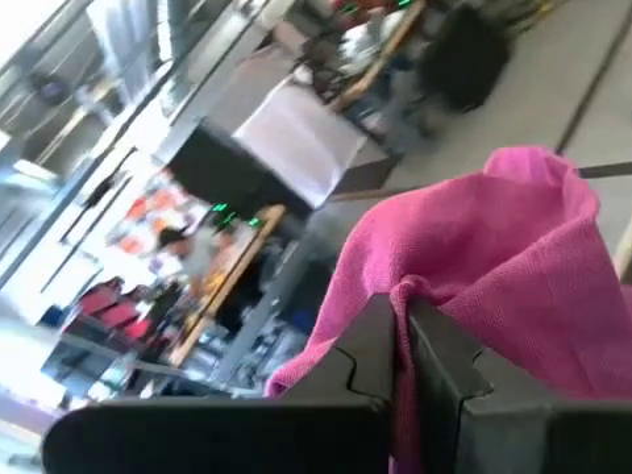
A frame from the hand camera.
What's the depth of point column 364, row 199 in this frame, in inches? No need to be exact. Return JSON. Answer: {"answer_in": 165}
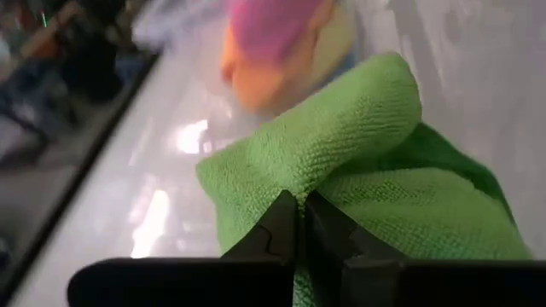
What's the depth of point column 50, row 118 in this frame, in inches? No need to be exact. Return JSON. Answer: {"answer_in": 120}
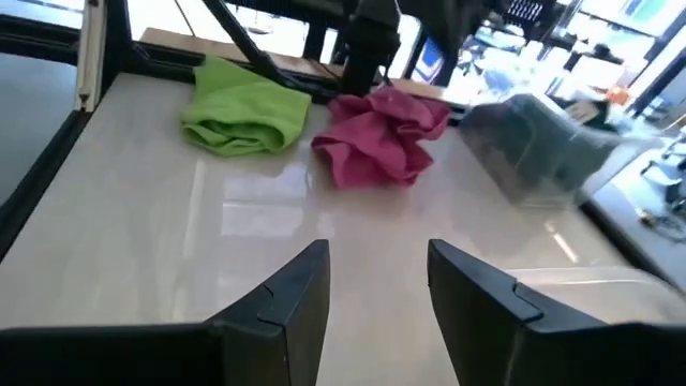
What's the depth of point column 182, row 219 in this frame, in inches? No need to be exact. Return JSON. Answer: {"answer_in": 13}
